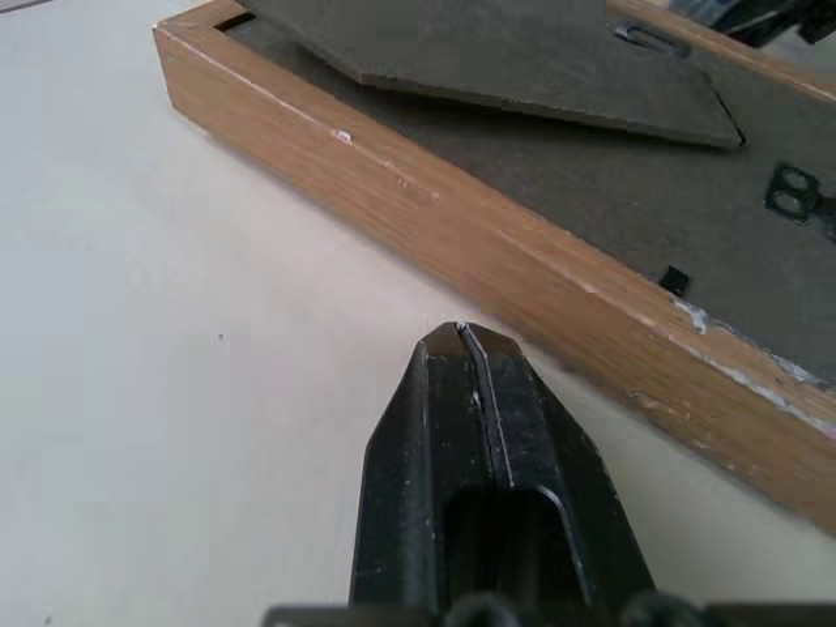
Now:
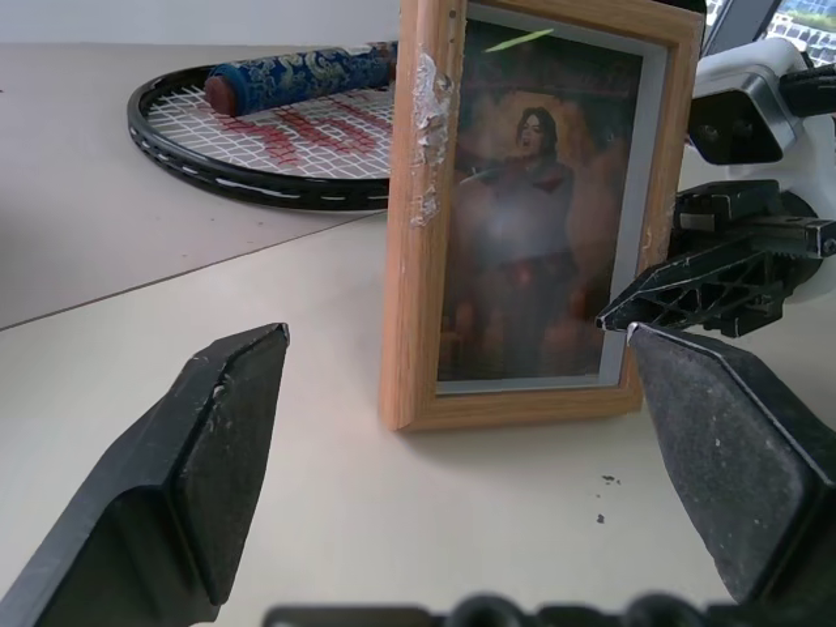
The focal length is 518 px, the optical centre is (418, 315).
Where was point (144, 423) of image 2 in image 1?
on the gripper
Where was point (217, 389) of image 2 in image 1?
on the gripper
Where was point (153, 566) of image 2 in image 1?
on the gripper
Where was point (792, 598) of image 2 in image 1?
on the gripper
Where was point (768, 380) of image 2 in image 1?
on the gripper
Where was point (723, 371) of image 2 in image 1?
on the gripper
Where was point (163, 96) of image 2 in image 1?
out of view
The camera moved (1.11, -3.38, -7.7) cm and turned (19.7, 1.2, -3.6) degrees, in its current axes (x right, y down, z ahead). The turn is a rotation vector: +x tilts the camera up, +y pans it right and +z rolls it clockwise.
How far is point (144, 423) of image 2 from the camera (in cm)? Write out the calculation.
Same point in image 1: it moves with the camera, so can't triangulate
Depth ≈ 6.6 cm
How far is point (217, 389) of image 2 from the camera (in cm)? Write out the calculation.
Same point in image 1: it moves with the camera, so can't triangulate
Depth ≈ 7.1 cm
